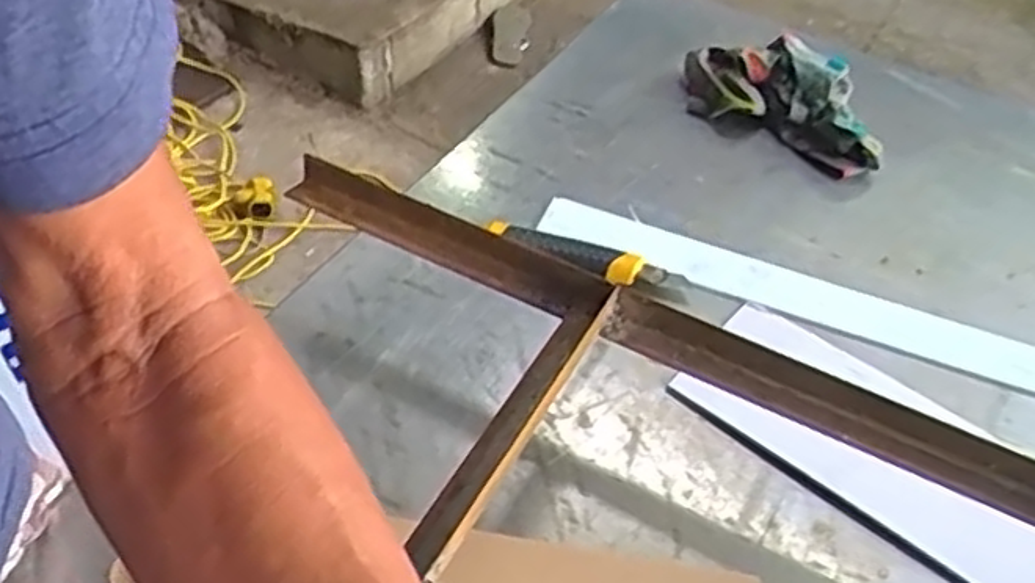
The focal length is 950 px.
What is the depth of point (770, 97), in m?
0.894
